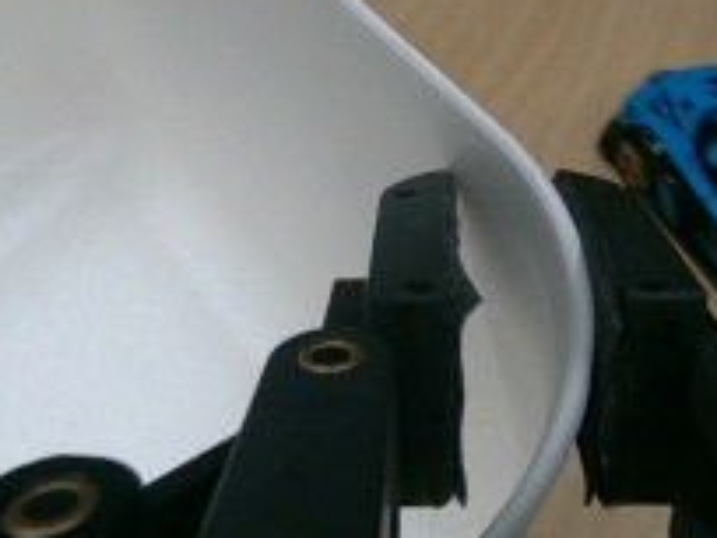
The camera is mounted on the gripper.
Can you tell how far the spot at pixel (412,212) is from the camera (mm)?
Approximately 102 millimeters.
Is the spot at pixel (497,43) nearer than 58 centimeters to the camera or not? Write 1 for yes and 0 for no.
1
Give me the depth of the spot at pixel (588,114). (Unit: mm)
Approximately 284 millimeters.
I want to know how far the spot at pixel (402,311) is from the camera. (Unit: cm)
Approximately 8.3 centimeters.
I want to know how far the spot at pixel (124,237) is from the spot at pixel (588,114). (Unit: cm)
Approximately 17.3 centimeters.
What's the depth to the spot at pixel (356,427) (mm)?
Approximately 67 millimeters.
